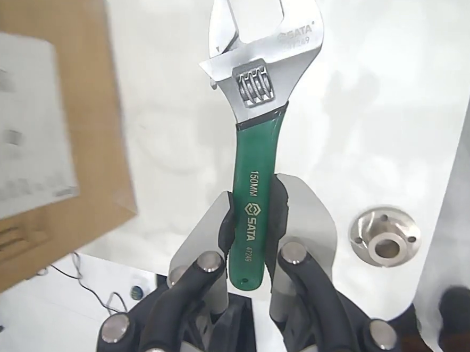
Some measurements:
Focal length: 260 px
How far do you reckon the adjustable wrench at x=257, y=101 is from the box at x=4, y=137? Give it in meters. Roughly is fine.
Around 0.19m.
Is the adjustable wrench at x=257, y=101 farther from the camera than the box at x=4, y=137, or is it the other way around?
The box is deeper.
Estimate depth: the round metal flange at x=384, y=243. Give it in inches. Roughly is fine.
8in, roughly.
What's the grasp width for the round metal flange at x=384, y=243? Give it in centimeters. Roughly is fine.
About 6cm, judging by the image.
